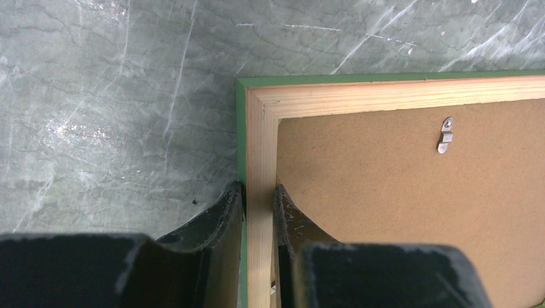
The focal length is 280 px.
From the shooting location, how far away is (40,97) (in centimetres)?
10.8

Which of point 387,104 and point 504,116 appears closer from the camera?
point 387,104

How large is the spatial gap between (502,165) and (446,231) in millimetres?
66

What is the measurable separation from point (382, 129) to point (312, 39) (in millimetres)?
64

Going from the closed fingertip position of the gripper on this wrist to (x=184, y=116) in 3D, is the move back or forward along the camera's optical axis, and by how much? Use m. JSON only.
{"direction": "back", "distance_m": 0.020}

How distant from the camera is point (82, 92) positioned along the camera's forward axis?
112 millimetres

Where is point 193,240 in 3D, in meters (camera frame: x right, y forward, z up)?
(-0.021, 0.074, -0.023)

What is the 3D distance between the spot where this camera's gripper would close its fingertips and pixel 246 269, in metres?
0.05

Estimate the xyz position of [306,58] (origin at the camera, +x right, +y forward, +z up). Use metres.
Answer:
(0.017, 0.136, 0.048)

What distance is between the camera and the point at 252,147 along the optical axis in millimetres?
125

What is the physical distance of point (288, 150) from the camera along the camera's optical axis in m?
0.14

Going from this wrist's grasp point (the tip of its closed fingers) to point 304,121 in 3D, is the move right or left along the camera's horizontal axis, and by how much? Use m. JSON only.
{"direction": "right", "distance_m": 0.023}

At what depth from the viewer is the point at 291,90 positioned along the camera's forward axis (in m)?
0.12

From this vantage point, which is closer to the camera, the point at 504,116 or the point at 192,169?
the point at 192,169

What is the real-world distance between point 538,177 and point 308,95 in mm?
243

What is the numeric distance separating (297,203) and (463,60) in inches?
5.27

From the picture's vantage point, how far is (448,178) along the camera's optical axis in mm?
195

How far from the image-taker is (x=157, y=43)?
11.3 cm

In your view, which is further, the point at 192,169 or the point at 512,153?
the point at 512,153

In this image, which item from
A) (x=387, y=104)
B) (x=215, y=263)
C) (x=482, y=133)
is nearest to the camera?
(x=215, y=263)

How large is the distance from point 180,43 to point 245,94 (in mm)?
35

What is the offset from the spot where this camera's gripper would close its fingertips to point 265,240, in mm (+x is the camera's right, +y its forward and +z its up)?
(2, 3, -29)

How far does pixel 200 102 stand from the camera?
0.13 m

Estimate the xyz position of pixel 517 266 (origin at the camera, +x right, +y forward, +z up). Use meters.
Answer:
(0.269, 0.301, -0.122)

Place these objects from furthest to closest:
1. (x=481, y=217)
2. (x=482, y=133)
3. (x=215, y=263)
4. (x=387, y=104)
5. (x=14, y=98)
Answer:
1. (x=481, y=217)
2. (x=482, y=133)
3. (x=387, y=104)
4. (x=14, y=98)
5. (x=215, y=263)

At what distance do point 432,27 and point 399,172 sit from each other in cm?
8.6

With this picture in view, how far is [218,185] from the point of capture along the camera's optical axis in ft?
0.49
